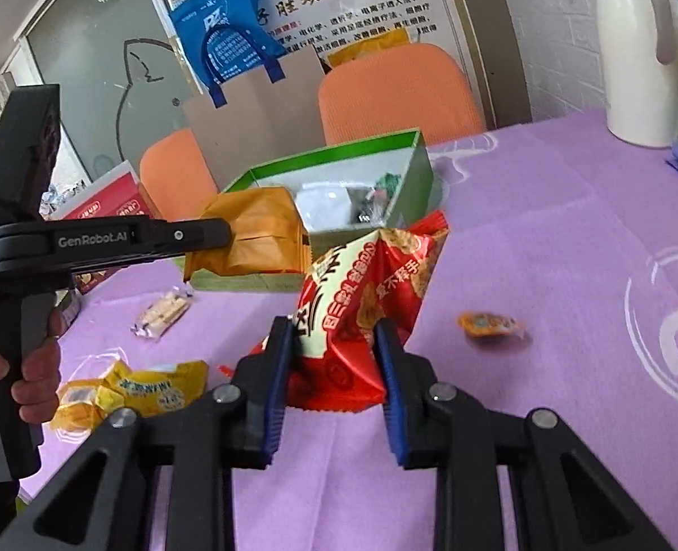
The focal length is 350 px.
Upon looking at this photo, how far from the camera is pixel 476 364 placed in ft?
0.702

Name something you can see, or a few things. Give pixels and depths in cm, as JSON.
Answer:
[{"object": "red snack bag", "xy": [364, 303], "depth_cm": 12.1}]

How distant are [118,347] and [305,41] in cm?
101.9

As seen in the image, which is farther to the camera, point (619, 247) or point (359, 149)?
point (359, 149)

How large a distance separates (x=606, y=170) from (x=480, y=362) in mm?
291

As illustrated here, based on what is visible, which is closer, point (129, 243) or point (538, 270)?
point (129, 243)

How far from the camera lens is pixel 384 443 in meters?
0.196

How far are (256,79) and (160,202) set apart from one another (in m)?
0.572

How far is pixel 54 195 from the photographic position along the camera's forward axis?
151.9 cm

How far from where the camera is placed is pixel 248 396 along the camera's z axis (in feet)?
0.271

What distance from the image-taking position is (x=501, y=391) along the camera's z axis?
19.2 cm

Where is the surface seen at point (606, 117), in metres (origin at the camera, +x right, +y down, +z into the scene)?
(0.426, -0.232, 0.380)

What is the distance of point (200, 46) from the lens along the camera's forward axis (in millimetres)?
810

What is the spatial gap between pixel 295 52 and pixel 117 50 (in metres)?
0.887

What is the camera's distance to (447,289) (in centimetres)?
27.6

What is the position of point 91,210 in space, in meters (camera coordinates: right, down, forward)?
(-0.482, -0.115, 0.541)

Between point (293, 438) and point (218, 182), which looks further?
point (218, 182)

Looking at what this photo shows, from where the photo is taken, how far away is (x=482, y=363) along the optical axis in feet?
0.700
